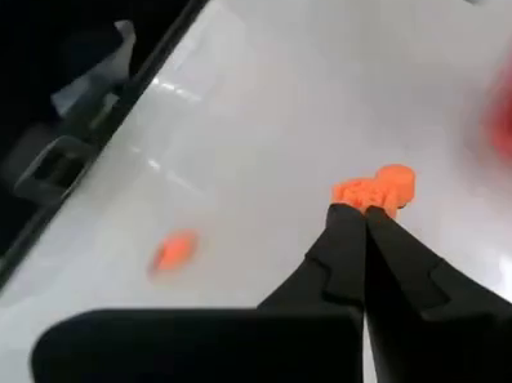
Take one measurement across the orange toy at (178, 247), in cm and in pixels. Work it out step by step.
Real size ≈ 4.0 cm
Edges: (152, 265), (196, 236)
Apparent size = √((196 - 152)² + (265 - 236)²) = 53 px
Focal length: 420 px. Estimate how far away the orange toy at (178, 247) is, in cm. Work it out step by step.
Distance = focal length · real size / apparent size = 420 · 4.0 / 53 = 31.7 cm
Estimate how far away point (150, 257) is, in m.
0.32
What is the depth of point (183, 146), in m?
0.34
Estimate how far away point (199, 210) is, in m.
0.33
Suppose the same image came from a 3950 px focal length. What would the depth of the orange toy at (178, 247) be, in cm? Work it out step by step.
Distance = focal length · real size / apparent size = 3950 · 4.0 / 53 = 298.1 cm
